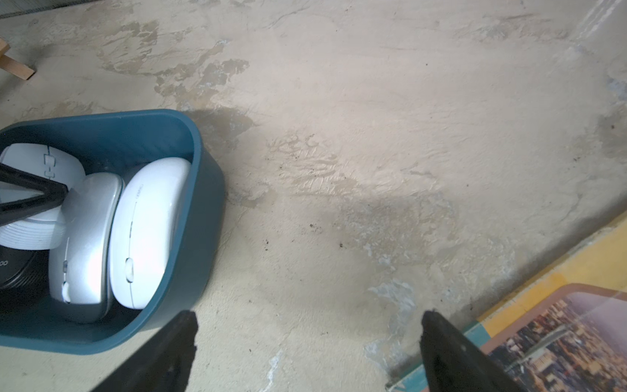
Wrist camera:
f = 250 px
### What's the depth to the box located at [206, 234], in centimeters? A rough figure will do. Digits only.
20

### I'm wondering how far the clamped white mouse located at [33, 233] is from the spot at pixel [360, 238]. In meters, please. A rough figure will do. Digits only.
0.27

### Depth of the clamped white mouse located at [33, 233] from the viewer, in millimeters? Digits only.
208

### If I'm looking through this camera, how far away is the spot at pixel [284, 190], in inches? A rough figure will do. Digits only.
9

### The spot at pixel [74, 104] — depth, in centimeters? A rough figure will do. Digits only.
33

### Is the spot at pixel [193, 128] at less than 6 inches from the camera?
nope

